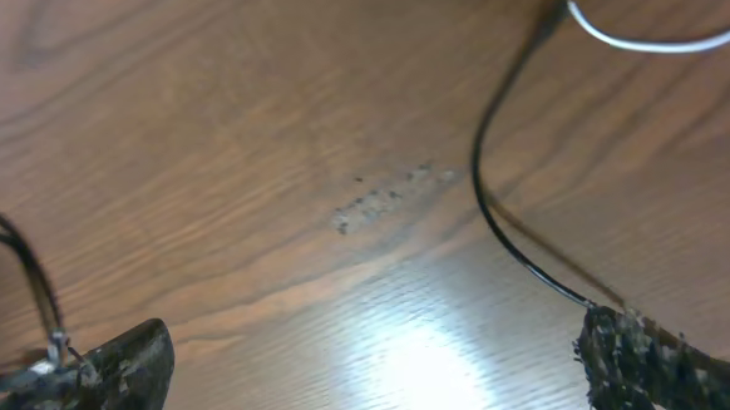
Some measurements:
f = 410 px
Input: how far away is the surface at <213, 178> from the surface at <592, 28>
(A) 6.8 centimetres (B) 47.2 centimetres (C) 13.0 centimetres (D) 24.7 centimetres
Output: (D) 24.7 centimetres
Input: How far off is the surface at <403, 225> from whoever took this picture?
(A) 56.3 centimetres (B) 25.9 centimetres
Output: (B) 25.9 centimetres
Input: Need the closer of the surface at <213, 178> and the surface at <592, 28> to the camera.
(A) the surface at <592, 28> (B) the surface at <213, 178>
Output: (A) the surface at <592, 28>
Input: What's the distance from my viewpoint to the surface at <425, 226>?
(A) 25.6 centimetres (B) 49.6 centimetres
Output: (A) 25.6 centimetres
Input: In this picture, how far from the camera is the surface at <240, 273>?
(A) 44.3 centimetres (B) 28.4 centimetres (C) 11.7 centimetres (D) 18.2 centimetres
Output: (B) 28.4 centimetres
